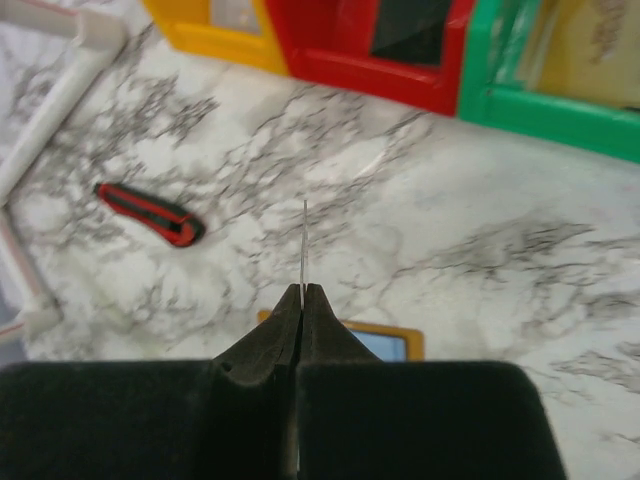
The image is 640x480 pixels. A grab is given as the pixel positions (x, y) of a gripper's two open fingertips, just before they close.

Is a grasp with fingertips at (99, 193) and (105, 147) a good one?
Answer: No

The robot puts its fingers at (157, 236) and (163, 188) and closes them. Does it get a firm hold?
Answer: Yes

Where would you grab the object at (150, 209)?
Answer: [[147, 229], [152, 184]]

